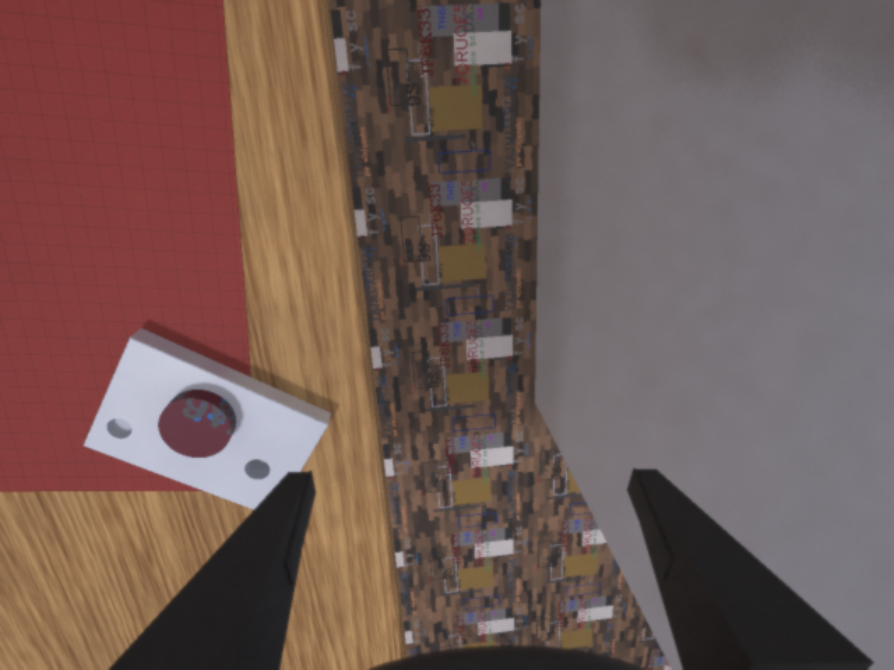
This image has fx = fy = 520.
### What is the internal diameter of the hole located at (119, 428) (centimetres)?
about 1.1 cm

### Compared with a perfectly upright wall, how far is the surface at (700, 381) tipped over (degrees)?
about 0 deg

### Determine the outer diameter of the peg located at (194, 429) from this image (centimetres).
about 3.1 cm

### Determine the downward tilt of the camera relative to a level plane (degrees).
about 67 deg

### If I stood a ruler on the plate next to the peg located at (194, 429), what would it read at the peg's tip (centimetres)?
about 0.8 cm

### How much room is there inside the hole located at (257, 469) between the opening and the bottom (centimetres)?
about 0.9 cm

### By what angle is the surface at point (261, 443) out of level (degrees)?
about 0 deg

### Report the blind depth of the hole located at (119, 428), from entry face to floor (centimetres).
about 0.5 cm

